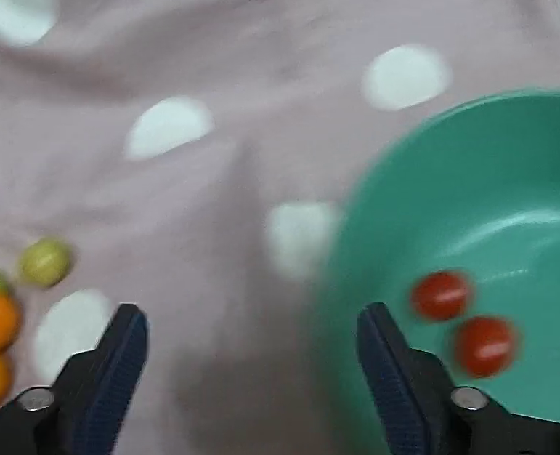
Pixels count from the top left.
nearer the camera? point [536, 448] or point [134, 232]
Reply in plain English.
Should be point [536, 448].
Which is the more distant of point [102, 167] and point [26, 363]? Reply in plain English.
Point [102, 167].
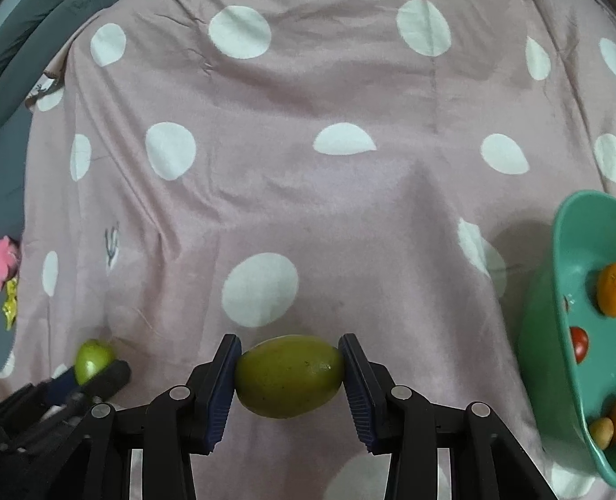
nearer the camera? point [104, 267] or point [369, 251]
Reply in plain English.
Should be point [369, 251].
Which is the more distant of point [515, 245] and point [400, 415]? Reply in plain English.
Point [515, 245].
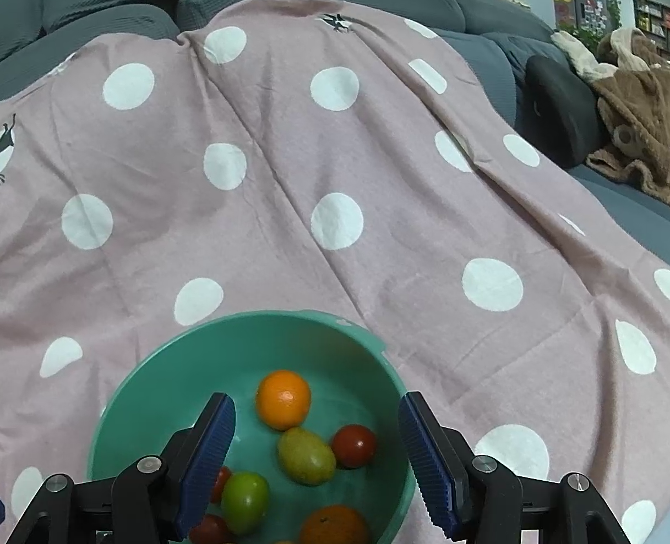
Which is the more distant of point [322, 37] and point [139, 179]? Reply in plain English.
Point [322, 37].
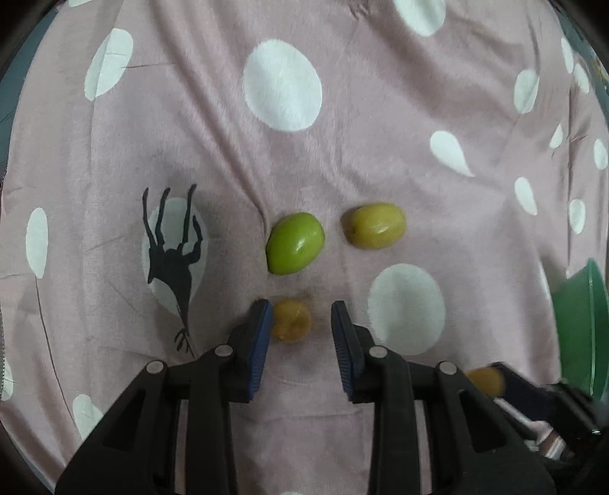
Which is the more distant of point [227, 87] and point [261, 326]? Reply in plain English.
Point [227, 87].
